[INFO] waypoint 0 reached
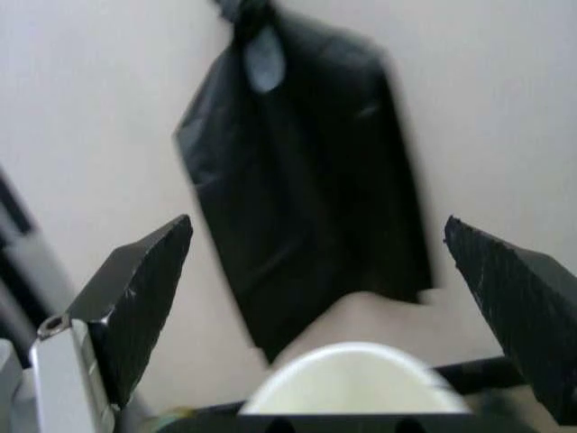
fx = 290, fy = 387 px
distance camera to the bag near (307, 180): 43.4 cm
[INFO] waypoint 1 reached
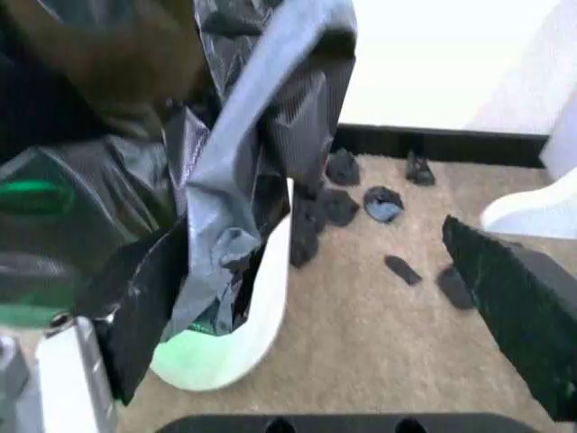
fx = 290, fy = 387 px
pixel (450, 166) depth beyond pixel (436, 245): 9.6 cm
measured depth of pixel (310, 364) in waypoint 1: 37.3 cm
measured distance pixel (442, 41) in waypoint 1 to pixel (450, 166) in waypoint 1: 18.8 cm
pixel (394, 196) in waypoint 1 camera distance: 52.4 cm
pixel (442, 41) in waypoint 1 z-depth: 45.4 cm
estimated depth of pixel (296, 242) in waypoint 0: 46.2 cm
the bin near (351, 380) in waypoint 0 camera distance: 35.9 cm
